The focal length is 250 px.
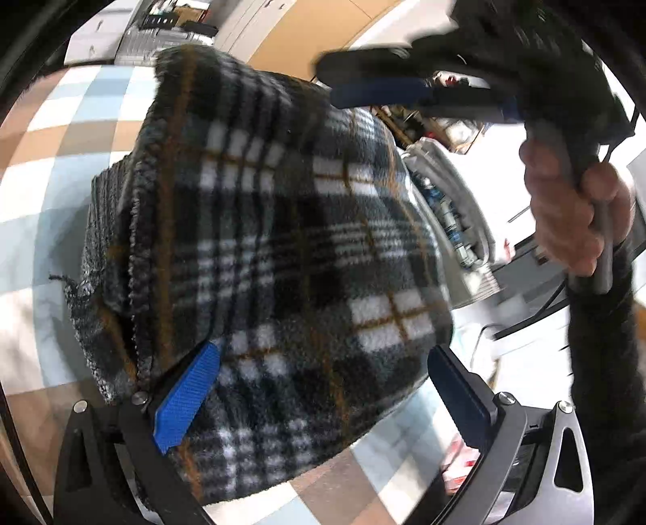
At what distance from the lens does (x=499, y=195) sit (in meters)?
1.24

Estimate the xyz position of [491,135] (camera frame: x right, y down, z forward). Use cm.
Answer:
(108.6, -92.2, 114.0)

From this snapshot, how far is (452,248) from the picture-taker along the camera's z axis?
45.8 cm

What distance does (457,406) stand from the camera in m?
0.08

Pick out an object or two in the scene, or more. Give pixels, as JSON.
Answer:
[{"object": "checked tablecloth", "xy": [60, 170]}]

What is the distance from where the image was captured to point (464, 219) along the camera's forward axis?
448mm

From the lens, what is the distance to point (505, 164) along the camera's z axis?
1148 mm

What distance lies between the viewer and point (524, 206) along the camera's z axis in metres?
1.15

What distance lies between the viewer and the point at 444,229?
1.543 feet

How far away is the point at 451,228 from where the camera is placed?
463 millimetres
